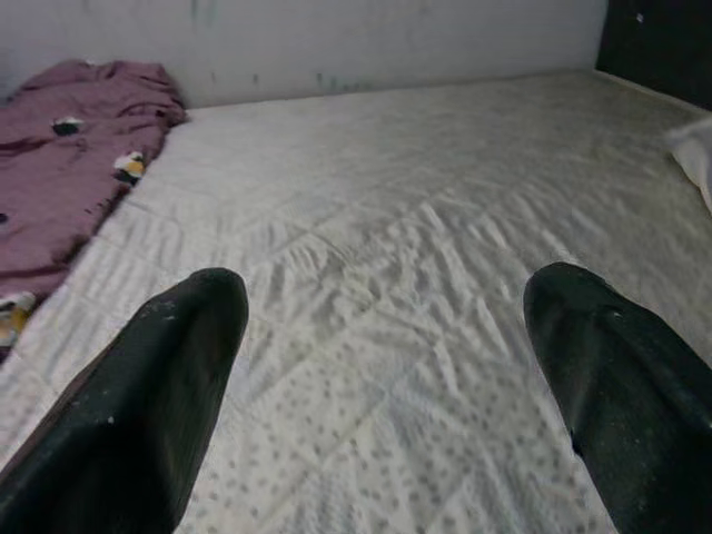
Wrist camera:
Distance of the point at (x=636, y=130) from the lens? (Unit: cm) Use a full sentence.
From where the picture was taken, the point at (x=636, y=130) is about 91.2 centimetres away.
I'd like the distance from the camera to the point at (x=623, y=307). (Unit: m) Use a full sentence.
The point at (x=623, y=307) lies at roughly 0.074 metres from the camera.
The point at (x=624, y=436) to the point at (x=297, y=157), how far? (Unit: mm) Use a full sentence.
The point at (x=297, y=157) lies at a distance from the point at (x=624, y=436) of about 899 millimetres.
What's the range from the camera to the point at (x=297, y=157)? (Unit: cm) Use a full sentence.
Relative to the camera, the point at (x=297, y=157) sits at a depth of 91.6 centimetres.
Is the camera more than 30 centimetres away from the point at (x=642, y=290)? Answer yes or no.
yes
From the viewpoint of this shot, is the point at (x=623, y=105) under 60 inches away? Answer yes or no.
yes
